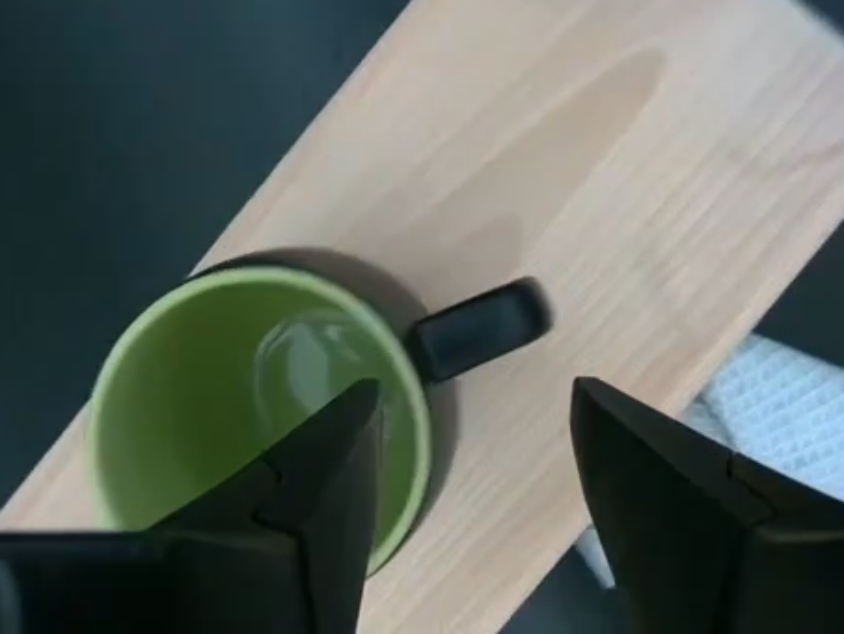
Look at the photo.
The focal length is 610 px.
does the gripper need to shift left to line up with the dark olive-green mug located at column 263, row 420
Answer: yes
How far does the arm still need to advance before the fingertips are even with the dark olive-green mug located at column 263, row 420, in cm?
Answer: The dark olive-green mug located at column 263, row 420 is 12.1 centimetres ahead.
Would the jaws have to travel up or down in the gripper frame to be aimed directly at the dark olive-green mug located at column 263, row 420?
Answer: To aim directly at the dark olive-green mug located at column 263, row 420, the end effector must shift, in its own frame, down.
